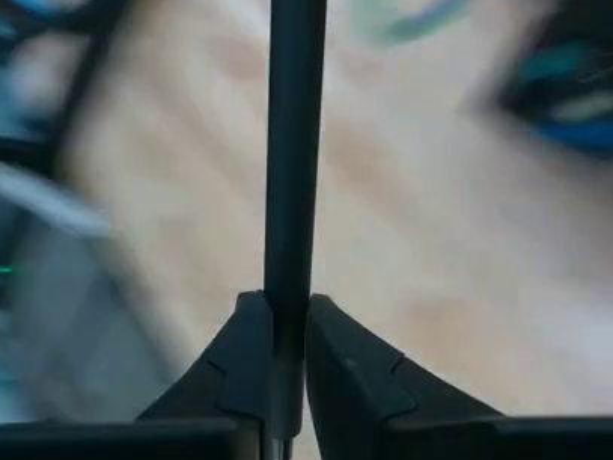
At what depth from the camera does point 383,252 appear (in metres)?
0.36

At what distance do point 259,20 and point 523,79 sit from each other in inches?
9.45

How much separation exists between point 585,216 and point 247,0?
13.19 inches

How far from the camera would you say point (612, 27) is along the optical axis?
10.98 inches

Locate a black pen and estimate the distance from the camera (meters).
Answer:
[297,130], 0.089 meters

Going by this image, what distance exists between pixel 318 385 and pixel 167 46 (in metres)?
0.52

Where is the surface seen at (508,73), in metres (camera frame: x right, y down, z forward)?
(0.121, -0.095, 0.313)

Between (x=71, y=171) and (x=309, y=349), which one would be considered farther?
(x=71, y=171)

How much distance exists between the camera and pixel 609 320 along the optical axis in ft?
0.92

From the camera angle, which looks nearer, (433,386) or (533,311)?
(433,386)

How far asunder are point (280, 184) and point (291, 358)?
1.39 inches

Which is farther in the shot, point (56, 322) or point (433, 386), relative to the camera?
point (56, 322)

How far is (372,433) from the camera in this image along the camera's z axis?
6.5 centimetres

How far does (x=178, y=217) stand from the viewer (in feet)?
1.67

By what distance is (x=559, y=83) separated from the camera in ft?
0.96

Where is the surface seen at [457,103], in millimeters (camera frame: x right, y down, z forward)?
(97, -82, 333)

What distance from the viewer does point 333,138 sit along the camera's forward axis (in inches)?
15.42

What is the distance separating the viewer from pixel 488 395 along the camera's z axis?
318mm
